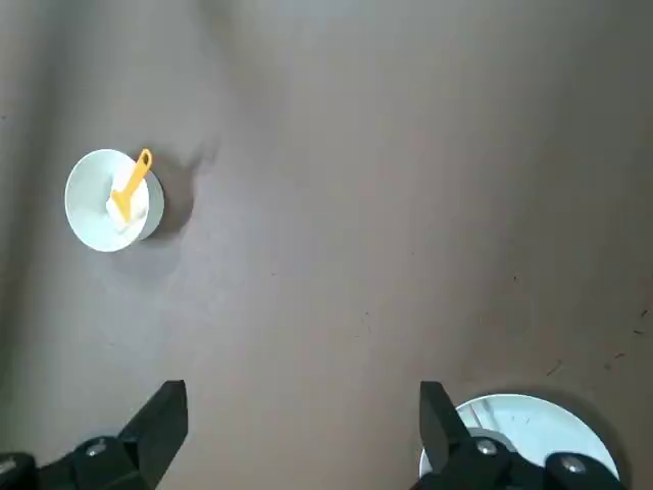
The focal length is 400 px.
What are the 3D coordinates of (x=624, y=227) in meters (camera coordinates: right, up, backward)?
(0.280, 0.018, -0.369)

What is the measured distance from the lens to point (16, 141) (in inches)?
21.48

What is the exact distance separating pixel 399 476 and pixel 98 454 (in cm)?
41.9

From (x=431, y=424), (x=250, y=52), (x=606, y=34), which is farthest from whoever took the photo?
(x=250, y=52)

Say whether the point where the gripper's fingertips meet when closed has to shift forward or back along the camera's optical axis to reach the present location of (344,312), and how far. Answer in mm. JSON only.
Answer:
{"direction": "forward", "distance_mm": 285}

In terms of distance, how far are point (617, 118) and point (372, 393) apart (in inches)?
14.37

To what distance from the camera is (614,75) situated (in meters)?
0.365

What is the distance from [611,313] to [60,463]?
1.437 feet

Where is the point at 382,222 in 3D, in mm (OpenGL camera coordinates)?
(58, 27, -425)

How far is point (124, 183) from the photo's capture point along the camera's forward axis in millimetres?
499

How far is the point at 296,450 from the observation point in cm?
46.3

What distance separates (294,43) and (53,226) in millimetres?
404

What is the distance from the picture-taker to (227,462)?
0.487 metres

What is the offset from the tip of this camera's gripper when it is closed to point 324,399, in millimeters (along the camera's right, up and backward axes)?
(5, -120, -296)

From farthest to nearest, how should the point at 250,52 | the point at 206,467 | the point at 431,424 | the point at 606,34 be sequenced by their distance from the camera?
the point at 206,467
the point at 250,52
the point at 606,34
the point at 431,424

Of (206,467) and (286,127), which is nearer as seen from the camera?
(286,127)

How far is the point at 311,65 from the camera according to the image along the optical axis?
0.436m

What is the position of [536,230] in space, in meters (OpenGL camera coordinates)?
(0.206, 0.016, -0.388)

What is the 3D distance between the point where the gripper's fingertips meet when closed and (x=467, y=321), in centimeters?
29.6

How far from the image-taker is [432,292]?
1.364ft

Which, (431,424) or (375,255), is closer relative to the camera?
(431,424)

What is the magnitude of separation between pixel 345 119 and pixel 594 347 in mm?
340

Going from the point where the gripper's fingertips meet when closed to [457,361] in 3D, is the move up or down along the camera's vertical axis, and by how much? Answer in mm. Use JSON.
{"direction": "down", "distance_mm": 66}

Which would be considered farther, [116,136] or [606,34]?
[116,136]

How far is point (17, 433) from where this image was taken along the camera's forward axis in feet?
1.869

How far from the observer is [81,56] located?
51.2 centimetres

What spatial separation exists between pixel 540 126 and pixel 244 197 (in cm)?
32.1
